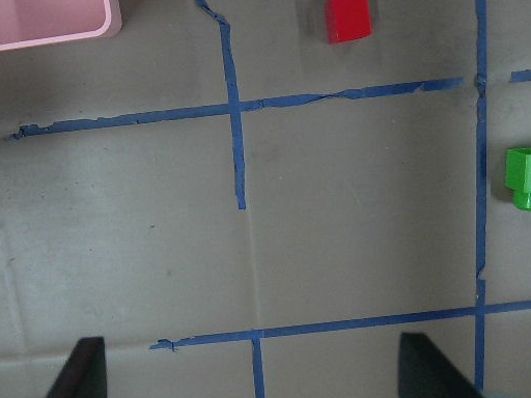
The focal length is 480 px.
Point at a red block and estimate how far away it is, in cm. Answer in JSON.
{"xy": [346, 9], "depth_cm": 41.8}
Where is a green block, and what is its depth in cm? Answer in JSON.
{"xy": [525, 178], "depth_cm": 44.9}
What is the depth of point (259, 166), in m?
0.476
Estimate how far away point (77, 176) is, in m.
0.476
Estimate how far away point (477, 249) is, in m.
0.496
